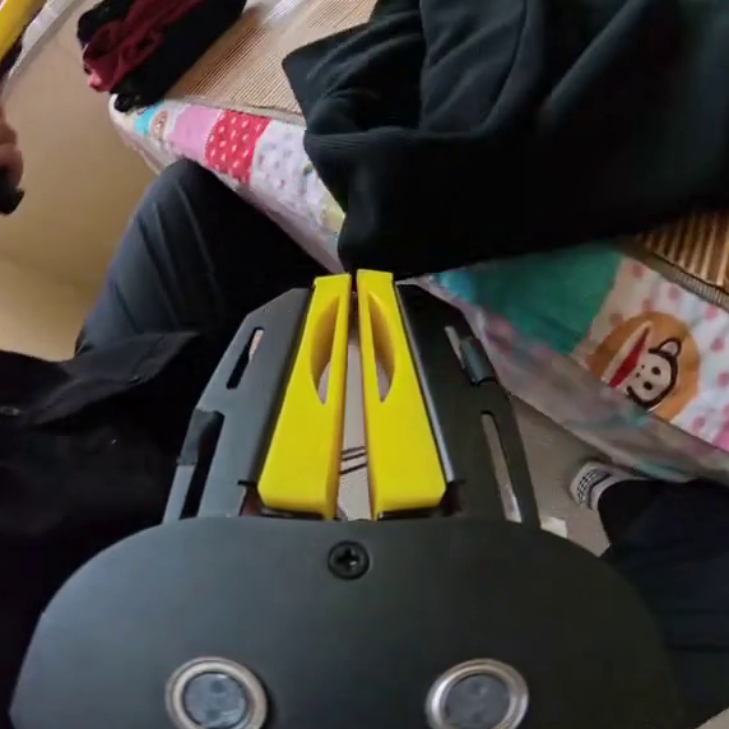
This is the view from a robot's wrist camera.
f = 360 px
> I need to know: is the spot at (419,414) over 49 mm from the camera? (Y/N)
Y
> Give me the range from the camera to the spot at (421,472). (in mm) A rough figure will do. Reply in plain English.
Roughly 70 mm.
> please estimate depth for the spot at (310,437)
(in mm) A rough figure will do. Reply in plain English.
Looks like 73 mm.
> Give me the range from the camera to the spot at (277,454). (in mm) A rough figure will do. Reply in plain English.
Roughly 70 mm from the viewpoint.
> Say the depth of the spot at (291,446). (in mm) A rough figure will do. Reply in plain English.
Maybe 72 mm.
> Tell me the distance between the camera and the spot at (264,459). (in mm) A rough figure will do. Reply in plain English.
Depth: 71 mm.
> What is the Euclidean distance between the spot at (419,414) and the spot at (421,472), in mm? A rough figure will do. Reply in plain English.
~14 mm
